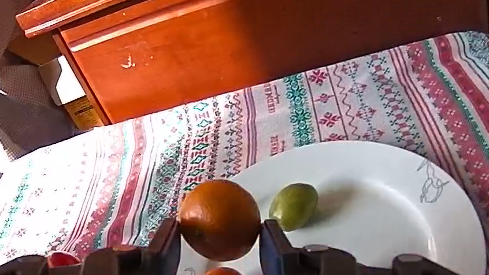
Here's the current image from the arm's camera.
Operator: Which horizontal direction in the camera image points from the green fruit at (295, 202) toward the orange at (218, 218): right or left?
Robot: Left
Operator: Measured horizontally, which is nearer the left border of the photo: the orange at (218, 218) or the green fruit at (295, 202)?
Robot: The orange
